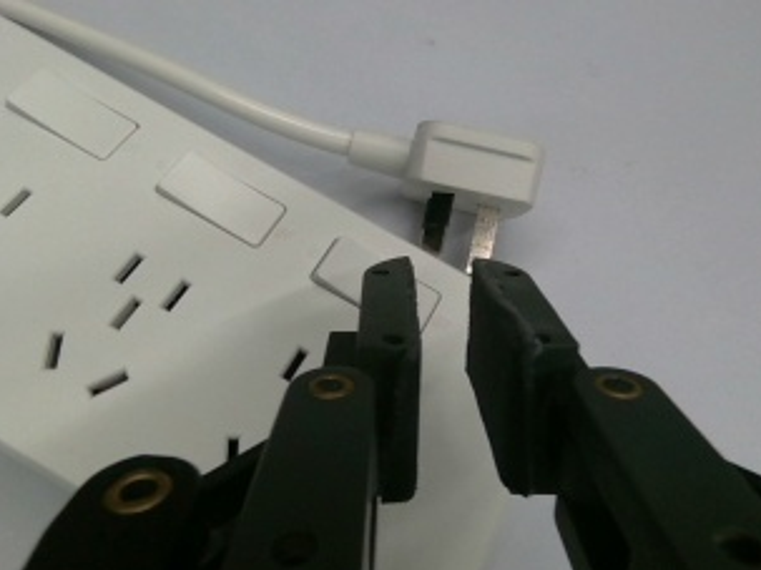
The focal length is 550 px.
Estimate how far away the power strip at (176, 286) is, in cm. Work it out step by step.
True size ~ 8.4 cm
Edge pixels: (68, 481), (249, 156)
Apparent size = sqrt((249 - 68)**2 + (481 - 156)**2) = 372 px
Distance from the camera = focal length * true size / apparent size = 550 * 8.4 / 372 = 12.4 cm
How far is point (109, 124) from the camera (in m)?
0.14
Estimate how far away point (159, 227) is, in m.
0.13
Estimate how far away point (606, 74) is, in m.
0.21
